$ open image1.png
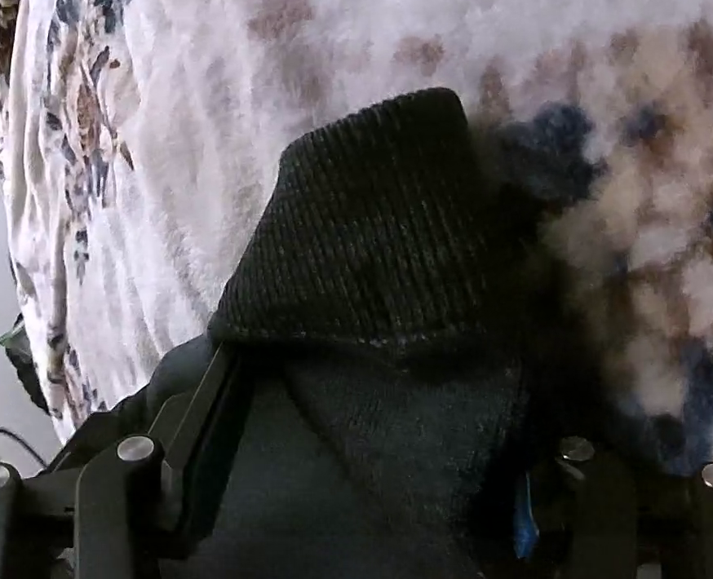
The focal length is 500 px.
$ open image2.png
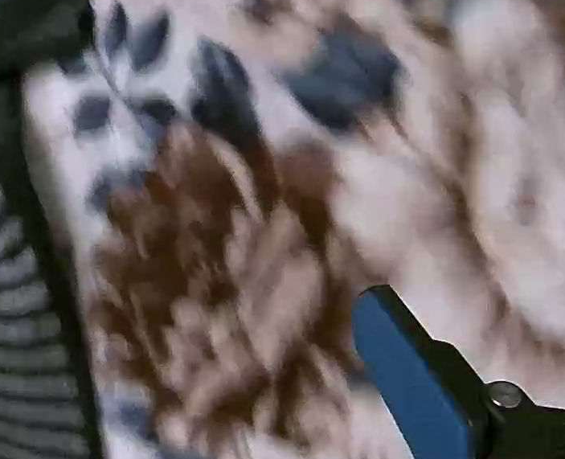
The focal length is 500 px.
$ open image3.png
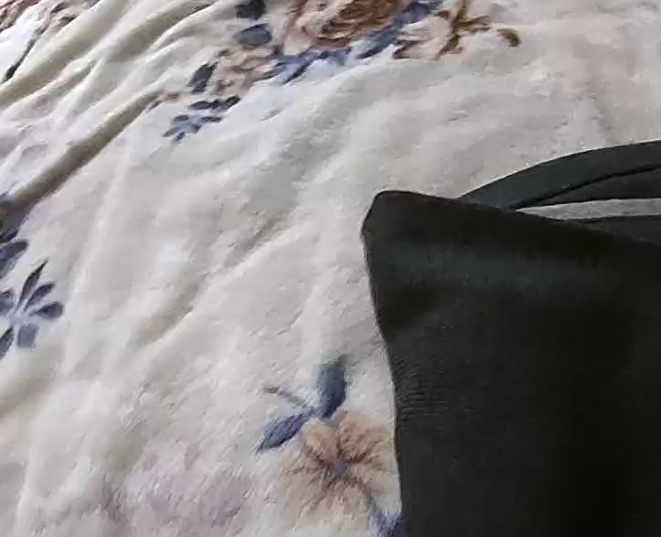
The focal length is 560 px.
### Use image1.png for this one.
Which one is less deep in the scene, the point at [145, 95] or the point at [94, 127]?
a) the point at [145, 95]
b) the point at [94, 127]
a) the point at [145, 95]

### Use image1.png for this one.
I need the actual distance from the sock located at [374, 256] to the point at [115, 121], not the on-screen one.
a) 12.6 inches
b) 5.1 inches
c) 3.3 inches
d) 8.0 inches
d) 8.0 inches

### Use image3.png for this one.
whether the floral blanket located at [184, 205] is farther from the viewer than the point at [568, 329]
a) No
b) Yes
b) Yes

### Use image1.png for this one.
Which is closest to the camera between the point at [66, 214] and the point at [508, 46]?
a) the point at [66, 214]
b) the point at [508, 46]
b) the point at [508, 46]

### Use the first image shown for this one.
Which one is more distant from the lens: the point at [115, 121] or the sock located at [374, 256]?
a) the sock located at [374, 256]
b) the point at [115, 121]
b) the point at [115, 121]

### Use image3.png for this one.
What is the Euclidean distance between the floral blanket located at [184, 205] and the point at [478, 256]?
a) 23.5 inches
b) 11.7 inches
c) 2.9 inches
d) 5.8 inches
d) 5.8 inches

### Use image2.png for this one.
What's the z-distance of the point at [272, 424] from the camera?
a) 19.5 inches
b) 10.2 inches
b) 10.2 inches

